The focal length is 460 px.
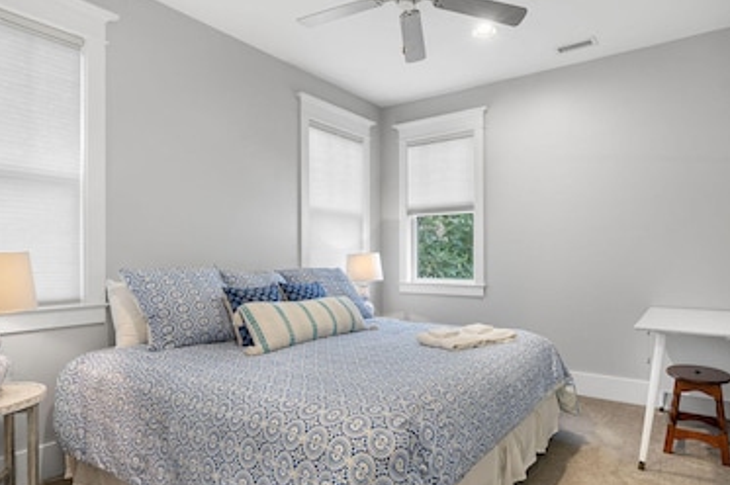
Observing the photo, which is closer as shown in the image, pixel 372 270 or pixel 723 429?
pixel 723 429

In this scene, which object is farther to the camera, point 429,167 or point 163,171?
point 429,167

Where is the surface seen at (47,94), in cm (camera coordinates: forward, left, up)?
(271, 171, 80)

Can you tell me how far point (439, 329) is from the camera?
288cm

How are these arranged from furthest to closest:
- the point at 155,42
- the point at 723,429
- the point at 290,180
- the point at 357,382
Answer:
the point at 290,180 > the point at 155,42 > the point at 723,429 > the point at 357,382

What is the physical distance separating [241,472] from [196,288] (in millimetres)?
1376

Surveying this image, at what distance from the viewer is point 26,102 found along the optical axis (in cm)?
263

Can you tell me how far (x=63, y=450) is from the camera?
2.57 meters

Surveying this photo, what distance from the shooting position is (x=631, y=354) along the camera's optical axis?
11.6 ft

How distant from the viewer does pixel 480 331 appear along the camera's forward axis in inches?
107

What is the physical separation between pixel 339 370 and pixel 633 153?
3015 mm

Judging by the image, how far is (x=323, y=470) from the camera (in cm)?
137

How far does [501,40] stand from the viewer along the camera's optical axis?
346 centimetres

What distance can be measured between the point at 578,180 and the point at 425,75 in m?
1.63

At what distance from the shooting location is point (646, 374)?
3428mm

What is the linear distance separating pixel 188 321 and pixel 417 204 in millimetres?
2807

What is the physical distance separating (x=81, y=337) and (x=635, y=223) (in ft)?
12.8

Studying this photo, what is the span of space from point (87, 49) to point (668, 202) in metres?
4.05

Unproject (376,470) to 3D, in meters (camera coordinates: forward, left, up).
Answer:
(1.36, -0.04, -0.68)

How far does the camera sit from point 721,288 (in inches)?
125

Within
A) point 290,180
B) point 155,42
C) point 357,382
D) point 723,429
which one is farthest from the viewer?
point 290,180

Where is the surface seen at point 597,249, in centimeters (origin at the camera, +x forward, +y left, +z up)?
(371, -195, -6)

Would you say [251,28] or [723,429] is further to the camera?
[251,28]
